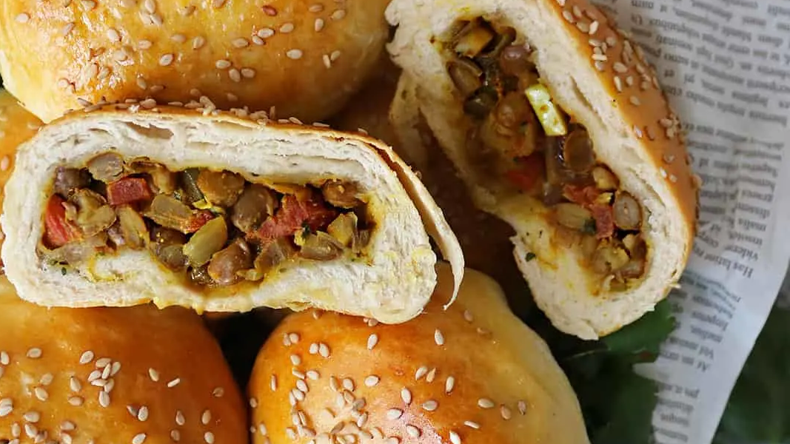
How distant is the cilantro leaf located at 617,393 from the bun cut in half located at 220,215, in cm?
11.6 centimeters

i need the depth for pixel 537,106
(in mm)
354 millimeters

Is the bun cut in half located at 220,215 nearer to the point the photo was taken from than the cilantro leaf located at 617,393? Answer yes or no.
yes

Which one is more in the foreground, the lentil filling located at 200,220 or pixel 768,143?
the lentil filling located at 200,220

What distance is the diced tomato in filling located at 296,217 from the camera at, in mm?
327 millimeters

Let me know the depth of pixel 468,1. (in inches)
13.8 inches

